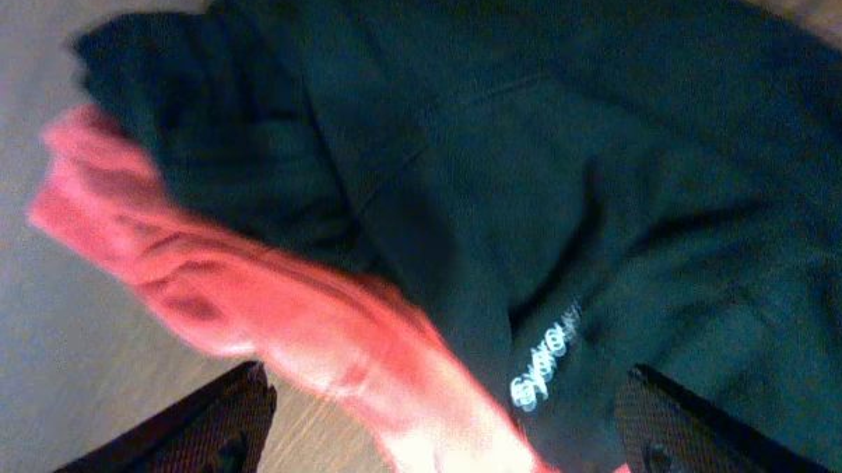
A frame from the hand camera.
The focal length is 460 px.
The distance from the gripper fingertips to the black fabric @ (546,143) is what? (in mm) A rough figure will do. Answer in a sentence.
The distance separating the black fabric from the fingertips is 120 mm.
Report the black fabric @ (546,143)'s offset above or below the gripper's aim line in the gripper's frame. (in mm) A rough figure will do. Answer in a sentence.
The up/down move of the end effector in its own frame that lines it up with the black fabric @ (546,143) is 23 mm up.
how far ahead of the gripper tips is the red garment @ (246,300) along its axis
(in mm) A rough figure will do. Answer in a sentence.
Moving straight along its axis, the tool tip reaches the level of the red garment after 86 mm.
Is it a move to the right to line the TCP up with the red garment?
nope
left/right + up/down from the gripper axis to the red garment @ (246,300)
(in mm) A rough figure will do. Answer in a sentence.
The alignment correction needed for the red garment @ (246,300) in gripper coordinates is 83 mm left and 38 mm down.
